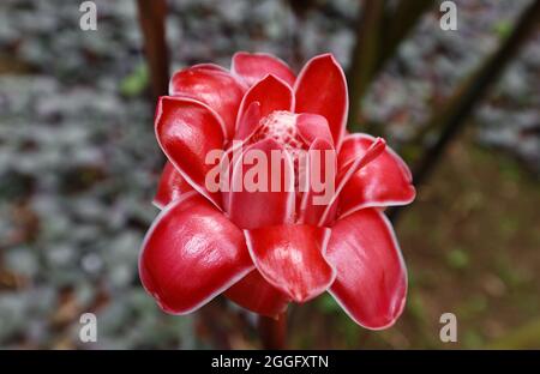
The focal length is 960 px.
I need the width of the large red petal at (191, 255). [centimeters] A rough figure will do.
approx. 5 cm

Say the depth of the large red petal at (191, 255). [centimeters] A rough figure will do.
approx. 38 cm

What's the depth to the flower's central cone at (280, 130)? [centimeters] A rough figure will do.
approx. 40 cm

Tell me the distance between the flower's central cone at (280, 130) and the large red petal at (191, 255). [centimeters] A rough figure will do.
approx. 6 cm

